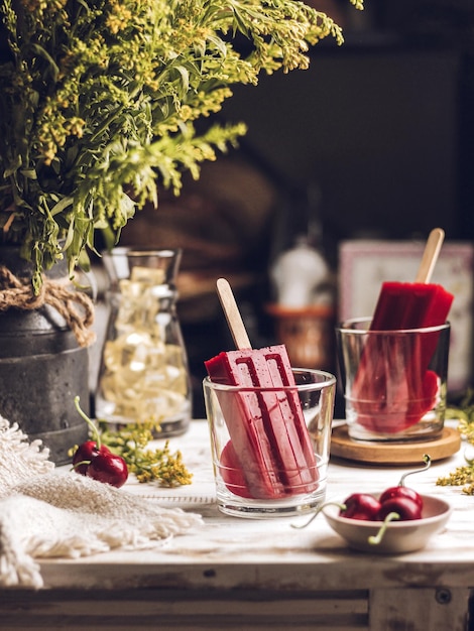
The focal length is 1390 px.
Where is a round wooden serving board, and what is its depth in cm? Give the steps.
Position in the image: (393, 449)
Opposite edges: (331, 449), (459, 448)
Span in pixels = √((459 − 331)² + (449 − 448)²) = 128 px
Real span ≈ 9.1 cm
Depth = focal length × real span / span in pixels = 1390 × 9.1 / 128 = 98.8 cm
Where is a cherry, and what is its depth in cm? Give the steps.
Position in the image: (98, 458)
Opposite edges: (74, 400), (117, 487)
Span in pixels = √((117 − 74)² + (487 − 400)²) = 97 px
Real span ≈ 6.5 cm
Depth = focal length × real span / span in pixels = 1390 × 6.5 / 97 = 93.1 cm
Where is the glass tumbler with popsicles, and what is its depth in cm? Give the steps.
Position in the image: (266, 426)
Opposite edges: (226, 281), (282, 515)
Span in pixels = √((282 − 226)² + (515 − 281)²) = 241 px
Real span ≈ 15.3 cm
Depth = focal length × real span / span in pixels = 1390 × 15.3 / 241 = 88.2 cm
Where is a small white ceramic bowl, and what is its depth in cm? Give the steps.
Position in the image: (394, 529)
Opposite edges: (333, 529), (445, 523)
Span in pixels = √((445 − 333)² + (529 − 523)²) = 112 px
Real span ≈ 6.5 cm
Depth = focal length × real span / span in pixels = 1390 × 6.5 / 112 = 80.7 cm
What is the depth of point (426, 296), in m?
1.01
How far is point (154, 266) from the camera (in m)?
1.10
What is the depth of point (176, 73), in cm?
94.4
